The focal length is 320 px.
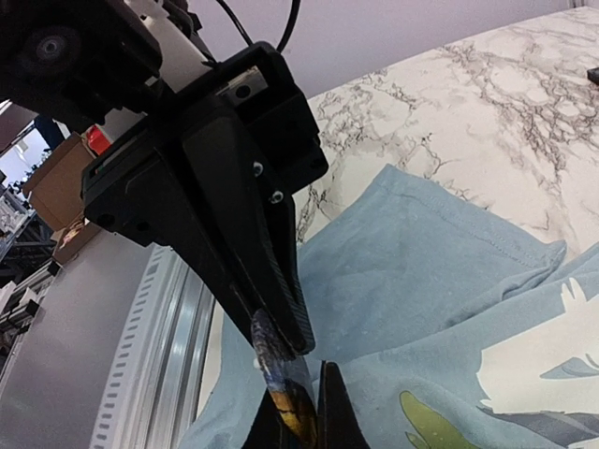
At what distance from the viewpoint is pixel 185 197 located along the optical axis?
9.6 centimetres

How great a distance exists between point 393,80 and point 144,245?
0.407m

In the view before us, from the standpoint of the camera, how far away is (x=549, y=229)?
0.520 feet

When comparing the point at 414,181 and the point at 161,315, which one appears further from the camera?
the point at 161,315

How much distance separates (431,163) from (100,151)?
0.885 metres

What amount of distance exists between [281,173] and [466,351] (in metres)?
0.118

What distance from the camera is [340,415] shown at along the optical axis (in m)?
0.066

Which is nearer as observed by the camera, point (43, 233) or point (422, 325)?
point (422, 325)

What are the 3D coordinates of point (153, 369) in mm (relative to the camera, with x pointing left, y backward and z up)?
(119, -241, -127)

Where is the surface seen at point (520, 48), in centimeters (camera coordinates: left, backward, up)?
(-32.1, -32.6, 24.4)

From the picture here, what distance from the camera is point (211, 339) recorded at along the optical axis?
0.235m

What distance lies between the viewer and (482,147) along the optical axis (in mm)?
239

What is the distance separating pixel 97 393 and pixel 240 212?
0.296 m

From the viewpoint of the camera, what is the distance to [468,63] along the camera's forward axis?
35.8cm

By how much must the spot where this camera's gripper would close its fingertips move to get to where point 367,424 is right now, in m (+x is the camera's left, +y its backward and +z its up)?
(-0.033, -0.030, -0.039)

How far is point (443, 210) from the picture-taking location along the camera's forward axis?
0.683ft

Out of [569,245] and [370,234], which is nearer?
[569,245]

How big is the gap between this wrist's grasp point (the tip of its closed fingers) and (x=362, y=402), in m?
0.061

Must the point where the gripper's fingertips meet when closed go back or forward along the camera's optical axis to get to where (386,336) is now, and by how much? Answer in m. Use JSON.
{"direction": "forward", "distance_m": 0.076}

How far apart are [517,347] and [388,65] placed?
1.708ft

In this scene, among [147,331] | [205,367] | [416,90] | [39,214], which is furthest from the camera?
[39,214]

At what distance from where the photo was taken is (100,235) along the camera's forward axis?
0.567 m

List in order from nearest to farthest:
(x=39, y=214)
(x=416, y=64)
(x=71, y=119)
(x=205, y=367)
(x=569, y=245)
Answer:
(x=71, y=119)
(x=569, y=245)
(x=205, y=367)
(x=416, y=64)
(x=39, y=214)

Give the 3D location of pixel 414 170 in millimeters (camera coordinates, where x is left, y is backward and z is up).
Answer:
(-106, -263, 45)

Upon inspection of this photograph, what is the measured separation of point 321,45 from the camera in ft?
1.636

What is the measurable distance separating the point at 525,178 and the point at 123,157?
9.91 inches

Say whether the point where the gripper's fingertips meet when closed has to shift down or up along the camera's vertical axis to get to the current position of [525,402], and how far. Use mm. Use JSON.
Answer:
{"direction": "down", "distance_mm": 27}
